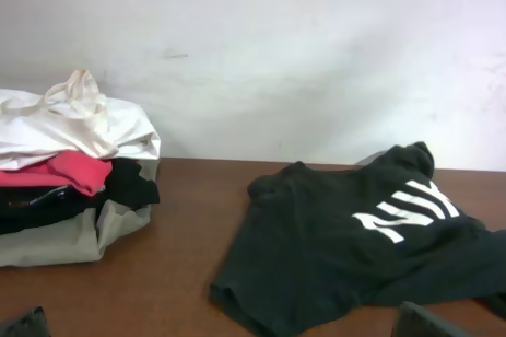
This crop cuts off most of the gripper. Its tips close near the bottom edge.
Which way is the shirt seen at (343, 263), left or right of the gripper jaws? right
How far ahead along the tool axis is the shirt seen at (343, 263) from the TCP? 9.8 inches
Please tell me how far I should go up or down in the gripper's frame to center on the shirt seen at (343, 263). down: 6.5 inches
